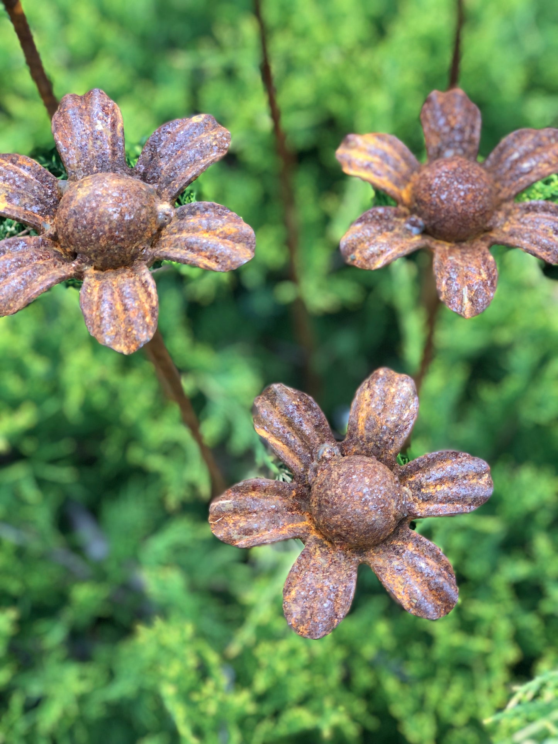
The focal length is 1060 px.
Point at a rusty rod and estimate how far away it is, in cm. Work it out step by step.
Position in the image: (182, 403)
Edge pixels: (152, 338), (223, 491)
Apparent size = sqrt((223 - 152)^2 + (491 - 338)^2) = 169 px
Actual size ≈ 6.5 cm
Distance from the camera = focal length * actual size / apparent size = 1060 * 6.5 / 169 = 40.8 cm
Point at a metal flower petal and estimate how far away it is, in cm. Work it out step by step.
Position in the image: (319, 588)
Edge pixels: (306, 638), (331, 543)
Apparent size = sqrt((331 - 306)^2 + (638 - 543)^2) = 98 px
Actual size ≈ 3.1 cm
Distance from the camera = focal length * actual size / apparent size = 1060 * 3.1 / 98 = 33.5 cm
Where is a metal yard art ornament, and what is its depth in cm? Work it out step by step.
Position in the image: (352, 504)
Edge pixels: (253, 421), (457, 588)
Apparent size = sqrt((457 - 253)^2 + (588 - 421)^2) = 264 px
Actual size ≈ 8.7 cm
Distance from the camera = focal length * actual size / apparent size = 1060 * 8.7 / 264 = 34.9 cm
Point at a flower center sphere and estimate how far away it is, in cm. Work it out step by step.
Position in the image: (109, 218)
Edge pixels: (56, 224), (170, 212)
Apparent size = sqrt((170 - 56)^2 + (224 - 212)^2) = 115 px
Actual size ≈ 3.7 cm
Distance from the camera = focal length * actual size / apparent size = 1060 * 3.7 / 115 = 34.1 cm
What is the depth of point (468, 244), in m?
0.380
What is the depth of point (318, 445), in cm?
36.5
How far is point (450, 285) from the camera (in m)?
0.357
